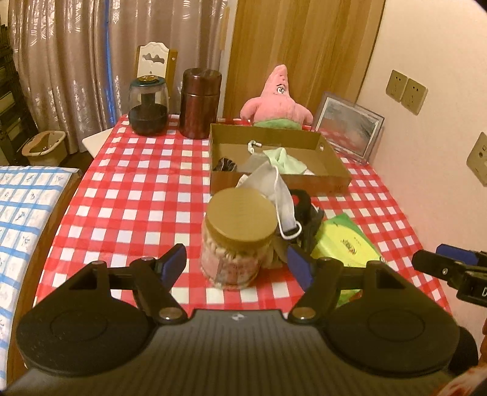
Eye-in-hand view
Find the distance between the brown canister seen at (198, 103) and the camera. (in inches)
23 in
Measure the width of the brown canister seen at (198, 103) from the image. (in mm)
106 mm
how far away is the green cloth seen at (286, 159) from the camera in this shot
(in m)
0.54 m
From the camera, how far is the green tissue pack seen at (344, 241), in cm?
33 cm
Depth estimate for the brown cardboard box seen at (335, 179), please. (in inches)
19 in
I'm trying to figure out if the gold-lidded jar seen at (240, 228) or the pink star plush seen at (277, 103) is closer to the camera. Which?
the gold-lidded jar
